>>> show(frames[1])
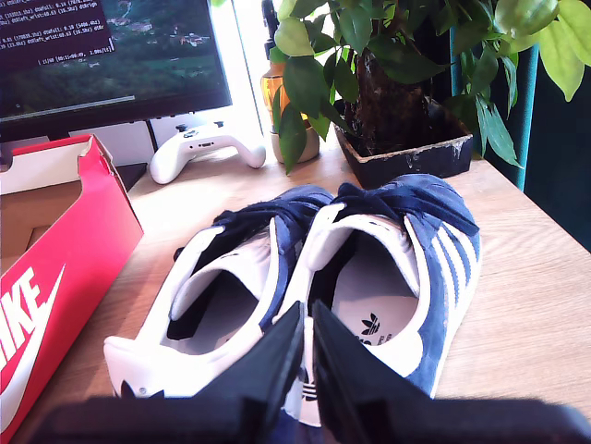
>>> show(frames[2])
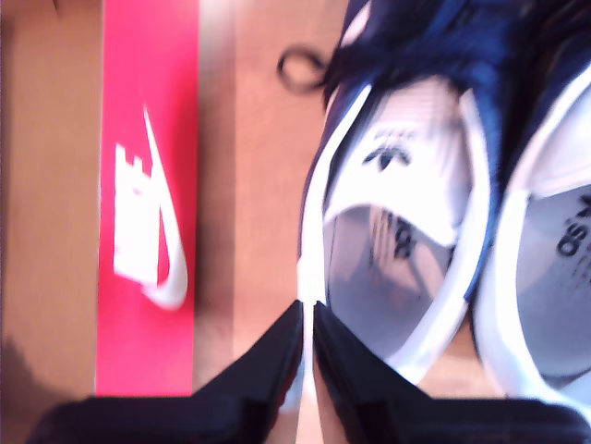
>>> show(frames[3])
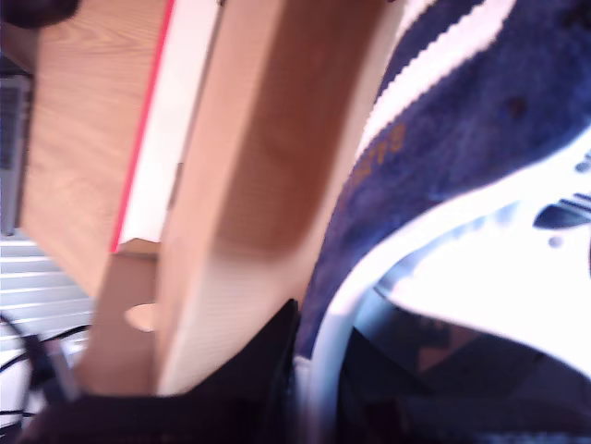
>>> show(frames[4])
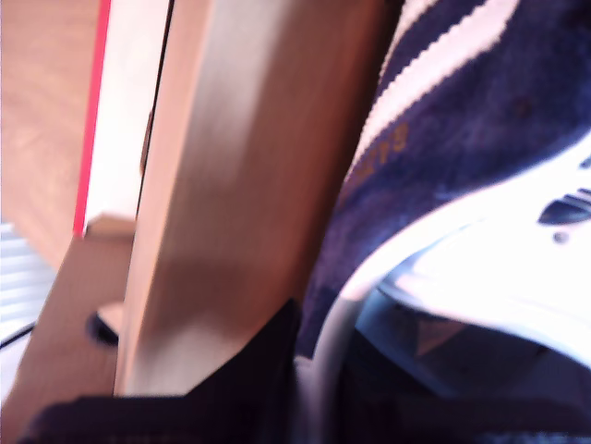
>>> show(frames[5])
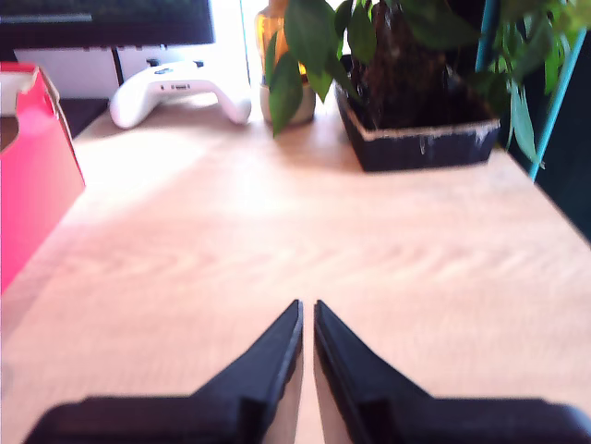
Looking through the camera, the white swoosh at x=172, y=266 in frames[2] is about 0.261 meters away.
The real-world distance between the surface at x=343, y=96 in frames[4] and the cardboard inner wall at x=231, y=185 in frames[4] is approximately 0.040 meters.
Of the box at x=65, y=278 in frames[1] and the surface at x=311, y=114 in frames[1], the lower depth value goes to the box at x=65, y=278 in frames[1].
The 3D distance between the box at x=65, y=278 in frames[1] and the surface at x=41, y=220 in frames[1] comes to 0.169 meters.
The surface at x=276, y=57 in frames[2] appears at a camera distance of 0.276 meters.
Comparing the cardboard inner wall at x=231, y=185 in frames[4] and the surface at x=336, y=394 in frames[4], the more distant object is the cardboard inner wall at x=231, y=185 in frames[4].
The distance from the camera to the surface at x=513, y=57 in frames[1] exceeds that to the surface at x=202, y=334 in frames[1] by 0.099 meters.
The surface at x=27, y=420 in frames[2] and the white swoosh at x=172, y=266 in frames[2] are 0.214 meters apart.
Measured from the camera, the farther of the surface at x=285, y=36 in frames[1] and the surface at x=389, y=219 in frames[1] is the surface at x=285, y=36 in frames[1].
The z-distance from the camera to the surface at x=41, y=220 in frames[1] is 0.450 meters.
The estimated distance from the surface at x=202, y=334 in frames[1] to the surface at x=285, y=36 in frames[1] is 0.282 meters.
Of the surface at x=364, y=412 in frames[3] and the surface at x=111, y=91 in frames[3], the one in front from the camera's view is the surface at x=364, y=412 in frames[3].
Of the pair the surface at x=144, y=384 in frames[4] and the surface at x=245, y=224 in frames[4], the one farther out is the surface at x=144, y=384 in frames[4].
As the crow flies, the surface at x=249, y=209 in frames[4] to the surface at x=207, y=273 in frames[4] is 0.025 meters.
